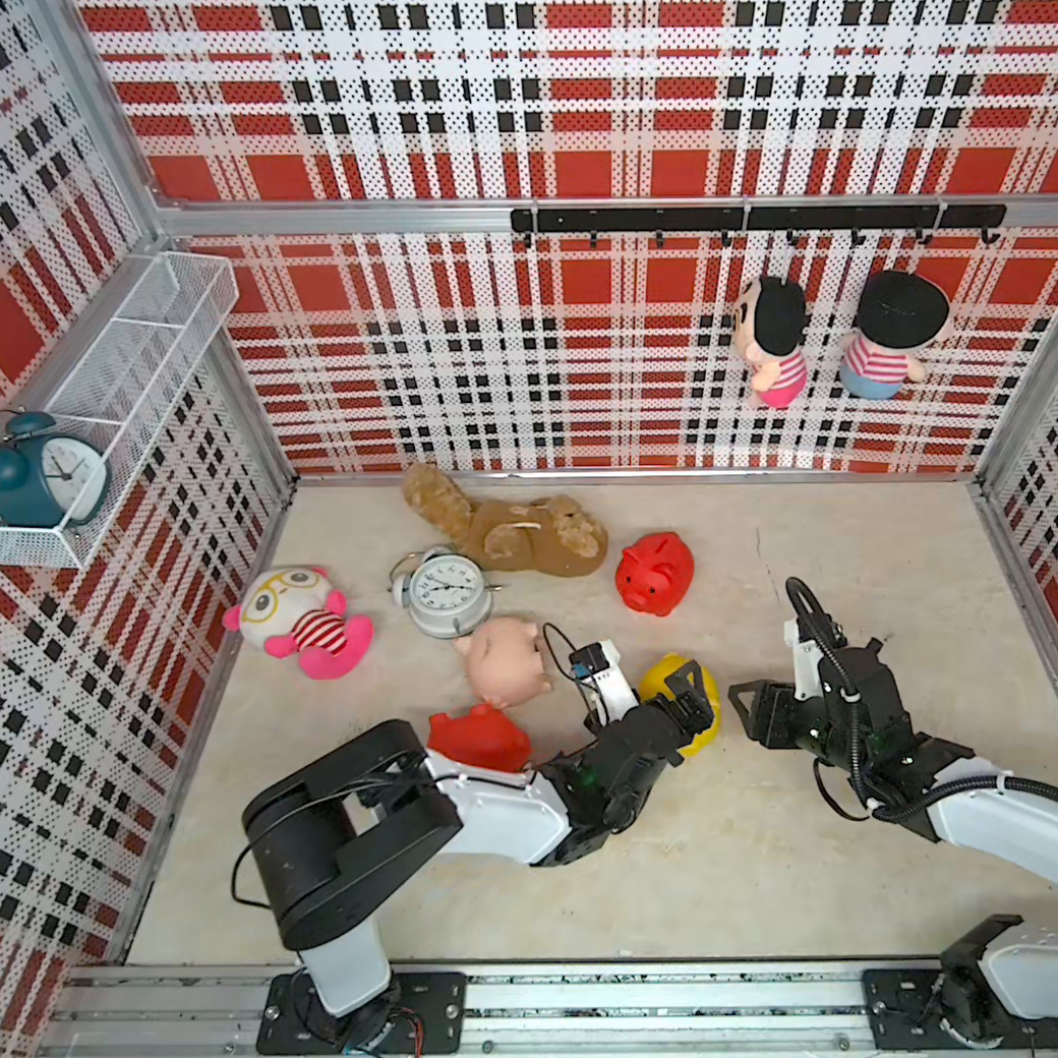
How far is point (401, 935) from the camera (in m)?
0.82
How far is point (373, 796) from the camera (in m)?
0.53
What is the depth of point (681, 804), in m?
0.90
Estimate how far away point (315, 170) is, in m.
0.89
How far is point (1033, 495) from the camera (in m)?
1.17
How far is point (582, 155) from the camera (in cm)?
87.6
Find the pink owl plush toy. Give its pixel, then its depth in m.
(292, 606), 0.991 m
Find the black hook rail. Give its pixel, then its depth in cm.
(923, 218), 90.5 cm
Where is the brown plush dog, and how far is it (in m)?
(547, 535), 1.040 m
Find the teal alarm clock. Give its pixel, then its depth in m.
(35, 475), 0.623 m
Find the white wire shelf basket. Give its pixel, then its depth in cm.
(118, 395), 80.2 cm
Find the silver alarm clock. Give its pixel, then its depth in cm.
(444, 591), 104.7 cm
